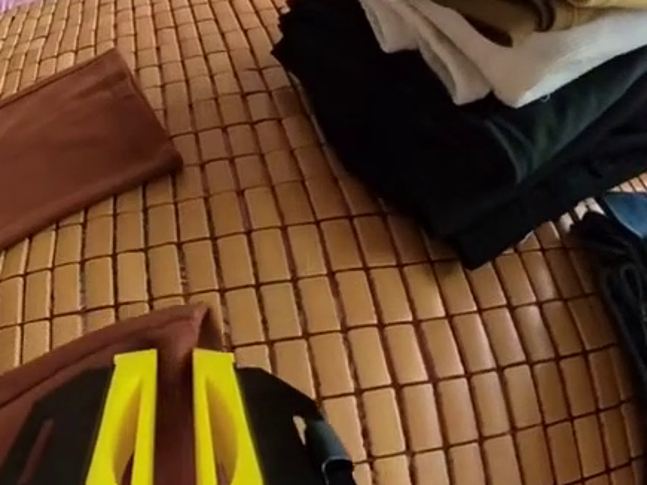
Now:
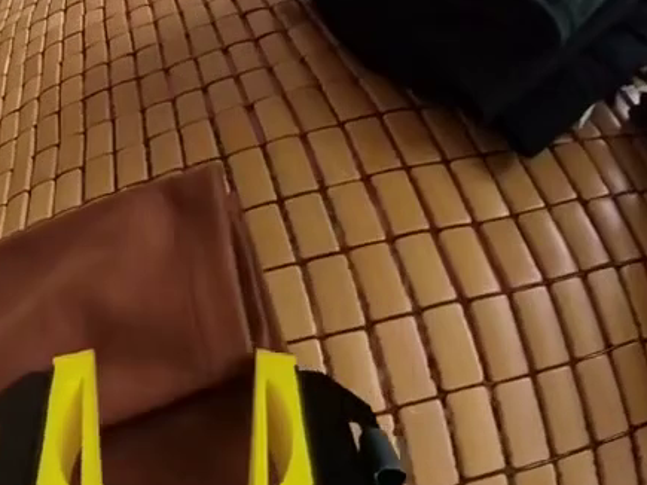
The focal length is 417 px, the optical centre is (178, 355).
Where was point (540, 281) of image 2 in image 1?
[462, 374]
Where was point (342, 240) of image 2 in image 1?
[305, 326]
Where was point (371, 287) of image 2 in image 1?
[323, 369]
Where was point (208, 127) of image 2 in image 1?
[202, 206]
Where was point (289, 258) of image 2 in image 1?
[259, 337]
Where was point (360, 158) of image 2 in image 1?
[329, 255]
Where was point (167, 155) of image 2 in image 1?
[163, 226]
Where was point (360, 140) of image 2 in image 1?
[331, 238]
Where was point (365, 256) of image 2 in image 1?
[321, 342]
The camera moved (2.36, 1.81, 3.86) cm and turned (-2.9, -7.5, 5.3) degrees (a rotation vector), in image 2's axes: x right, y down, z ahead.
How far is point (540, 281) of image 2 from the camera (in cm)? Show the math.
Match in image 1: (462, 374)
Lens distortion: too large to triangulate
Depth by eye ≈ 14.9 cm
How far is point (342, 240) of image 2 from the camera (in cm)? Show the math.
Match in image 1: (305, 326)
Lens distortion: too large to triangulate
Depth by eye ≈ 18.8 cm
